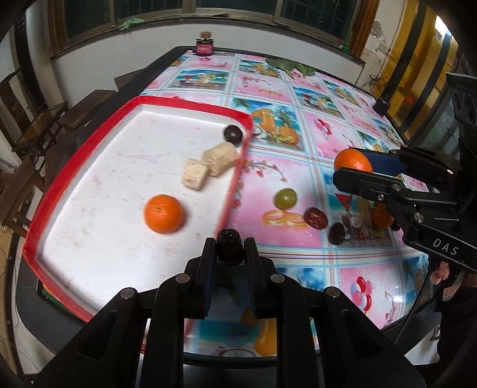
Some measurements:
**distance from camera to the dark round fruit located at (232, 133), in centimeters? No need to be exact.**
approximately 23 centimeters

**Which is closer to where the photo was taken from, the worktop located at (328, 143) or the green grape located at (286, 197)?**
the green grape

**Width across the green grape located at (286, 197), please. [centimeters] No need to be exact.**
approximately 3 centimeters

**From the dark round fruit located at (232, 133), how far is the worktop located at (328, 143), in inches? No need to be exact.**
approximately 7 inches

